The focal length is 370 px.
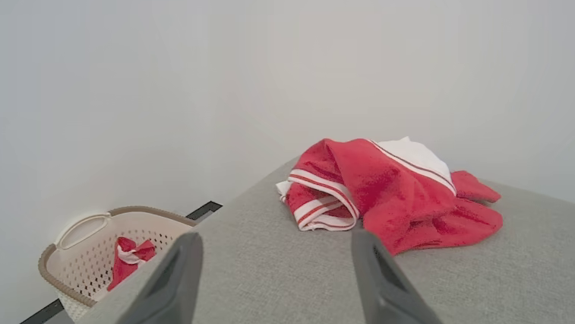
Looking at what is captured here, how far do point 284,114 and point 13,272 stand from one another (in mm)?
570

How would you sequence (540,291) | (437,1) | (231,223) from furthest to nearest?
(437,1)
(231,223)
(540,291)

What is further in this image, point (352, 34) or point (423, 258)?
point (352, 34)

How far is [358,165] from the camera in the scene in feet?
1.106

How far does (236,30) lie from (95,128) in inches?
13.68

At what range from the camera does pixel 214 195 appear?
1.026 m

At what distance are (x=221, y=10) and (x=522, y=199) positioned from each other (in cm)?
66.1

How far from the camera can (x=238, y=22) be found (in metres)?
0.788

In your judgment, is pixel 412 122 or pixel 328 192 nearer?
pixel 328 192

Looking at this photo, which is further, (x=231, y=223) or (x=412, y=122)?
(x=412, y=122)

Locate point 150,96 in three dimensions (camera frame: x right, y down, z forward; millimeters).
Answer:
(-283, -135, 771)

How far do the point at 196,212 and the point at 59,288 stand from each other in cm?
44.9

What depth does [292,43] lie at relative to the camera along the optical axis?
29.09 inches

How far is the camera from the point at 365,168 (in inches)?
13.16

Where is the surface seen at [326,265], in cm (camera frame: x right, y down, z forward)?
(3.3, 8.9, 32.0)

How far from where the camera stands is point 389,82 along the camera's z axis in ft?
2.210

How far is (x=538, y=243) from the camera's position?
341 millimetres

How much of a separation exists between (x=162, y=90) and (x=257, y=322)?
0.642 m

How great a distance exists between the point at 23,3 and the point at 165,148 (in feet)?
1.294

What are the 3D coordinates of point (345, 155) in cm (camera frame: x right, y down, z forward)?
(5.2, -0.6, 34.5)

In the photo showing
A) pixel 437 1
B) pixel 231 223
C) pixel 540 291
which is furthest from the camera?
pixel 437 1

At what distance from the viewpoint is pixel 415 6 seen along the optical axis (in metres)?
0.608

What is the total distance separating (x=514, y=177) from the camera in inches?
24.54
